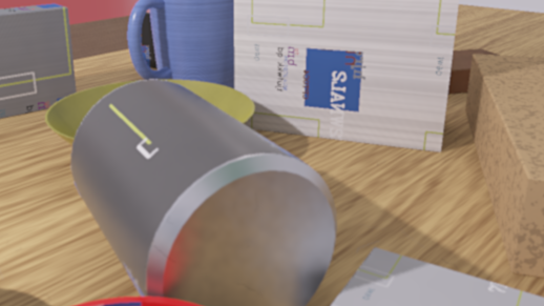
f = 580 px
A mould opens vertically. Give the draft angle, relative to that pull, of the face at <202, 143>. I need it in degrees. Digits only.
77

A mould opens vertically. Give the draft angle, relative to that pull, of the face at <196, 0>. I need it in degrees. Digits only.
3

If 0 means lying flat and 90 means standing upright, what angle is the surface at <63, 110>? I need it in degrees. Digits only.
50

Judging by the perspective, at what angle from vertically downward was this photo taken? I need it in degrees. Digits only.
67

